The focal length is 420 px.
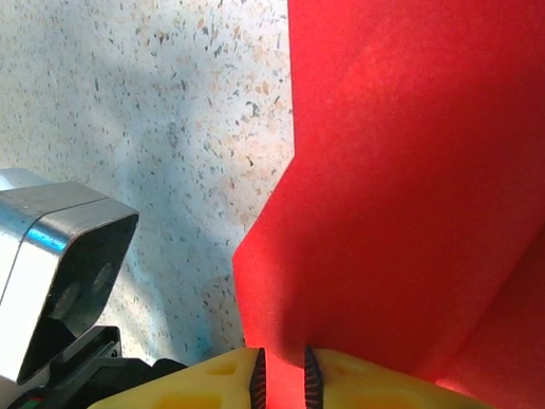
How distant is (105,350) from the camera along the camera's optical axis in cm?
16.9

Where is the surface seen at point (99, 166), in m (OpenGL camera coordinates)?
(-0.087, 0.019, -0.209)

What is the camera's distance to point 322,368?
7.6 centimetres

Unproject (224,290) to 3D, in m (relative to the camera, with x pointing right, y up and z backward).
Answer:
(-0.017, -0.031, -0.149)

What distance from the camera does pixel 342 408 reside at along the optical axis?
0.06 meters

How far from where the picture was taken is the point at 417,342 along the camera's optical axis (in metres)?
0.08

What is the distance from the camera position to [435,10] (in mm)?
64

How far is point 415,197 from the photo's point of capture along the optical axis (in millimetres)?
73

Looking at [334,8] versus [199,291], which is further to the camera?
[199,291]

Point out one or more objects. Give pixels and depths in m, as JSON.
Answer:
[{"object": "paper", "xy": [437, 189], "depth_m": 0.071}]

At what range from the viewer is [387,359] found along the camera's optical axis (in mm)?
85

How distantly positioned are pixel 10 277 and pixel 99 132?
0.400 feet

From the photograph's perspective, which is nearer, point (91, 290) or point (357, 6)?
point (357, 6)

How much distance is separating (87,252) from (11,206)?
0.02 metres

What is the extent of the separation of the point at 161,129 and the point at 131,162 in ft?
0.11

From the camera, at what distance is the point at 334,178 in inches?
3.21

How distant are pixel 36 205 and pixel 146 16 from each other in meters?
0.08

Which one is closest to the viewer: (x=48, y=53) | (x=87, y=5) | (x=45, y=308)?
(x=45, y=308)
